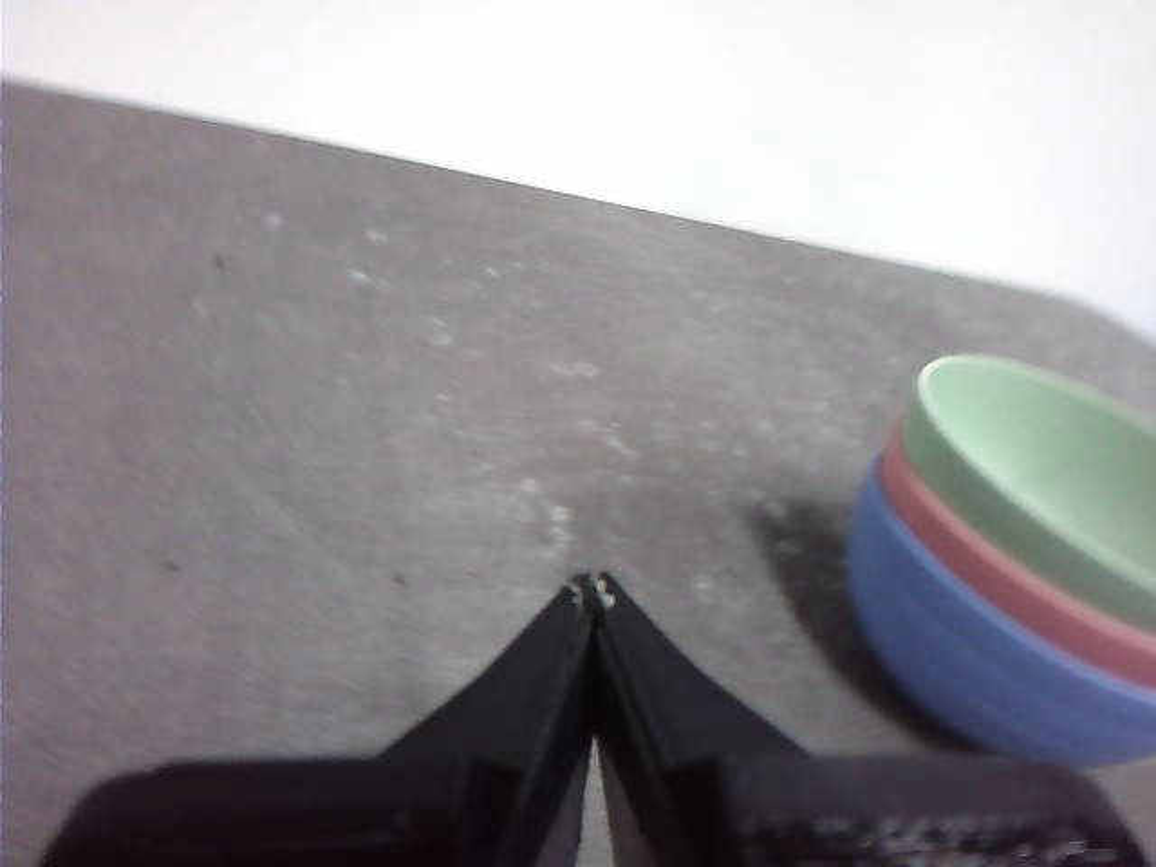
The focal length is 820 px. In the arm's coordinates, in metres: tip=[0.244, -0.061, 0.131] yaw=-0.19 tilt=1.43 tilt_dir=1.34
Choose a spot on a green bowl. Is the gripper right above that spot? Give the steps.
Green bowl: at (1039, 474)
Going straight down, the gripper lands: below the image
Gap right in the image ≈ 0.220 m
Gap up in the image ≈ 0.210 m
Image right, in the arm's axes = (cos(yaw), sin(yaw)) = (cos(-0.19), sin(-0.19)) = (0.982, -0.189)
Image up, in the arm's axes = (-sin(yaw), cos(yaw)) = (0.189, 0.982)
Move = gap right · image right + gap up · image up = 0.220 · (0.982, -0.189) + 0.210 · (0.189, 0.982) = (0.256, 0.165) m
New position = tip + move = (0.244, -0.061) + (0.256, 0.165) = (0.500, 0.104) m
Length of the move = √(0.256² + 0.165²) = 0.305 m
Lined up (within 0.02 m)? 0.305 ≥ 0.02, so no
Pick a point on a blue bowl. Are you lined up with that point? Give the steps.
Blue bowl: at (958, 652)
Going straight down, the gripper lands: below the image
Gap right in the image ≈ 0.148 m
Gap up in the image ≈ 0.101 m
Image right, in the arm's axes = (cos(yaw), sin(yaw)) = (cos(-0.19), sin(-0.19)) = (0.982, -0.189)
Image up, in the arm's axes = (-sin(yaw), cos(yaw)) = (0.189, 0.982)
Move = gap right · image right + gap up · image up = 0.148 · (0.982, -0.189) + 0.101 · (0.189, 0.982) = (0.164, 0.071) m
New position = tip + move = (0.244, -0.061) + (0.164, 0.071) = (0.408, 0.010) m
Length of the move = √(0.164² + 0.071²) = 0.179 m
Lined up (within 0.02 m)? 0.179 ≥ 0.02, so no
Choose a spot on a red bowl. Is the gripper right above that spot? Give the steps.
Red bowl: at (1012, 582)
Going straight down, the gripper lands: below the image
Gap right in the image ≈ 0.144 m
Gap up in the image ≈ 0.097 m
Image right, in the arm's axes = (cos(yaw), sin(yaw)) = (cos(-0.19), sin(-0.19)) = (0.982, -0.189)
Image up, in the arm's axes = (-sin(yaw), cos(yaw)) = (0.189, 0.982)
Move = gap right · image right + gap up · image up = 0.144 · (0.982, -0.189) + 0.097 · (0.189, 0.982) = (0.160, 0.068) m
New position = tip + move = (0.244, -0.061) + (0.160, 0.068) = (0.404, 0.007) m
Length of the move = √(0.160² + 0.068²) = 0.174 m
Lined up (within 0.02 m)? 0.174 ≥ 0.02, so no
